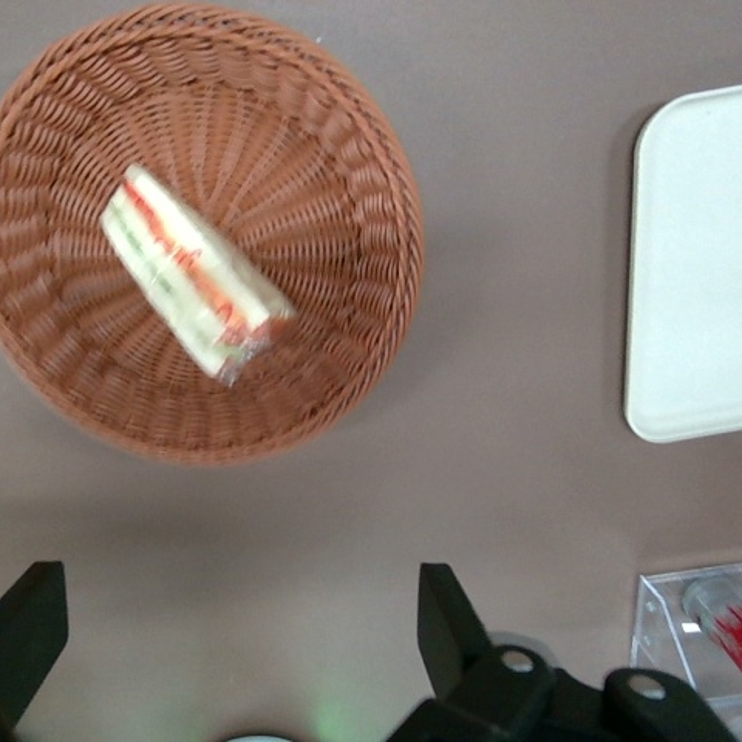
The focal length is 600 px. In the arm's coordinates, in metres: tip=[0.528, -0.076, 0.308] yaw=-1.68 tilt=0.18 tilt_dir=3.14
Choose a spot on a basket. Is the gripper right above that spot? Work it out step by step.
Basket: pixel (214, 96)
Going straight down, the gripper lands at: (264, 311)
Gap right in the picture: about -0.028 m
Gap up in the picture: about 0.148 m
Picture right, in the arm's axes = (cos(yaw), sin(yaw)) = (cos(-1.68), sin(-1.68)) = (-0.109, -0.994)
Picture up, in the arm's axes = (-sin(yaw), cos(yaw)) = (0.994, -0.109)
Move = gap right * picture right + gap up * picture up = -0.028 * (-0.109, -0.994) + 0.148 * (0.994, -0.109) = (0.150, 0.012) m
Goal = tip + move = (0.528, -0.076) + (0.150, 0.012) = (0.678, -0.064) m
Distance to move = sqrt(0.150^2 + 0.012^2) = 0.150 m
Lined up (within 0.02 m)? 0.150 >= 0.02, so no
